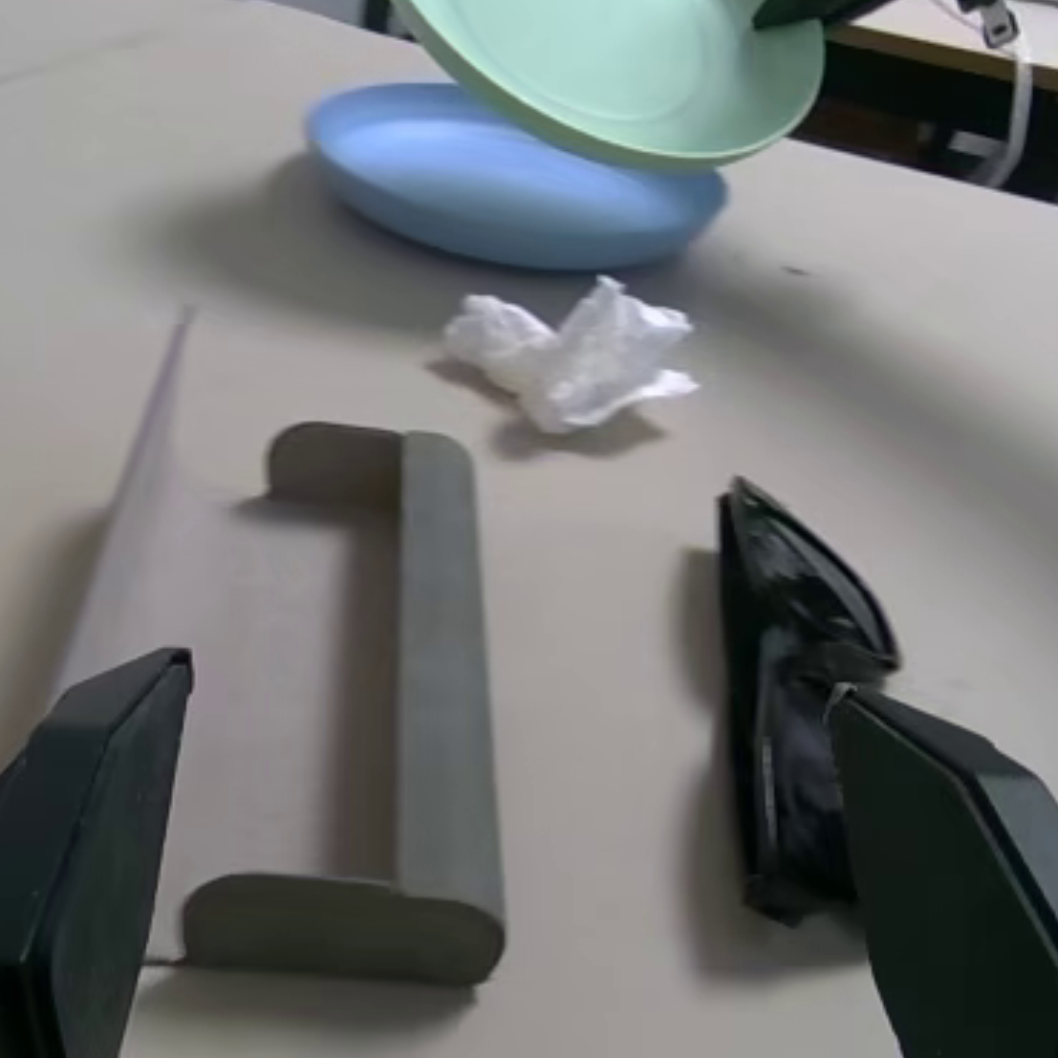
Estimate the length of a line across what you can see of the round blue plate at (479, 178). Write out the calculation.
Physical size: about 17.2 cm
Edge pixels: (307, 122), (683, 245)
Apparent size = sqrt((683 - 307)^2 + (245 - 122)^2) = 396 px
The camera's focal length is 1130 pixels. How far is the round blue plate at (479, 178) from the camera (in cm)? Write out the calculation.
Distance from the camera = focal length * physical size / apparent size = 1130 * 17.2 / 396 = 49.1 cm
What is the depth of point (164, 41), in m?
0.64
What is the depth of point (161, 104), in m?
0.56
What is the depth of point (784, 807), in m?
0.24
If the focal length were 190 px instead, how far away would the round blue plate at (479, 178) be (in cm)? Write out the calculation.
Distance from the camera = focal length * physical size / apparent size = 190 * 17.2 / 396 = 8.3 cm
